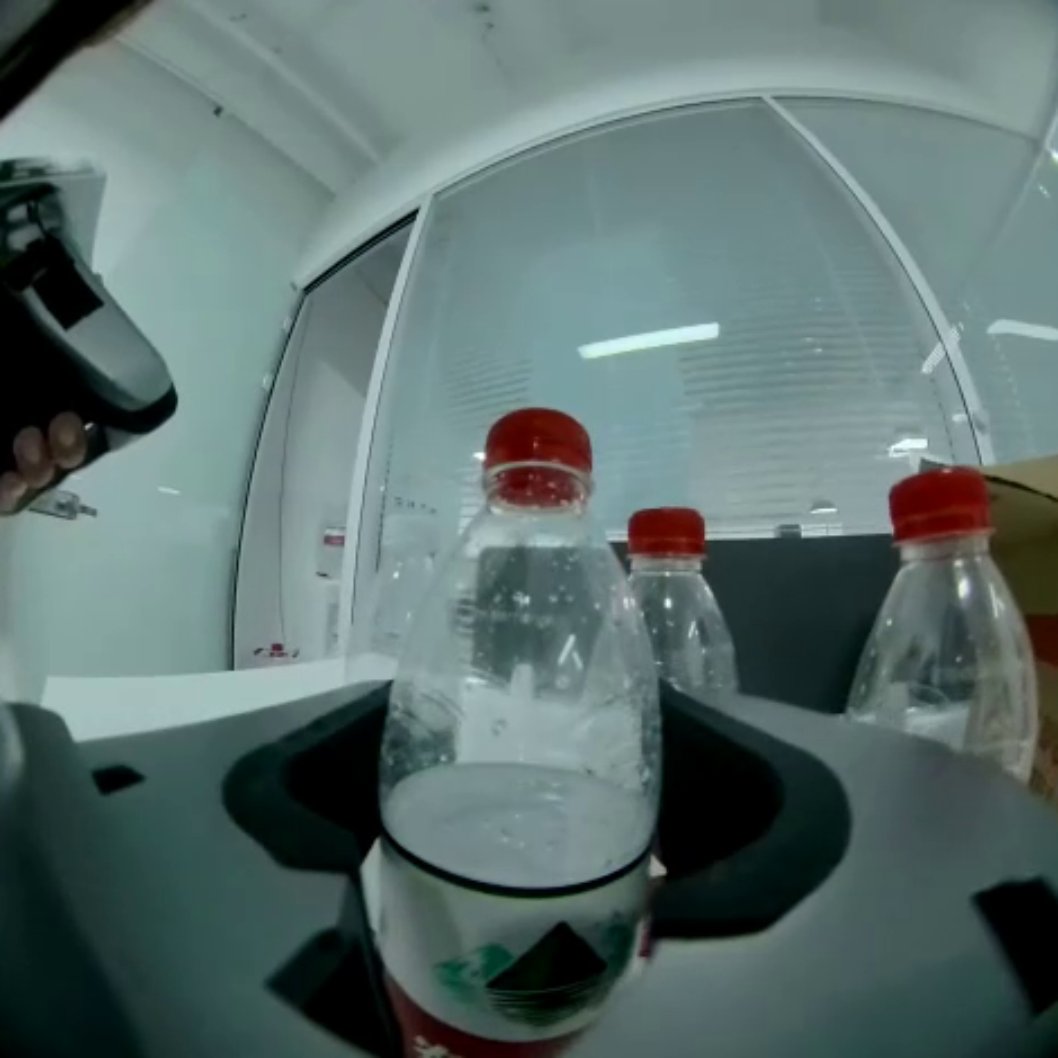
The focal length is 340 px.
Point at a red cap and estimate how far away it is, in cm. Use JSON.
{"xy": [662, 527], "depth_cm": 12.5}
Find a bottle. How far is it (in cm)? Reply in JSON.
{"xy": [683, 617], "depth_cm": 12.3}
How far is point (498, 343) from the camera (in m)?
0.752
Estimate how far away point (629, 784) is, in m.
0.067
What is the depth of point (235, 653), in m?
1.203
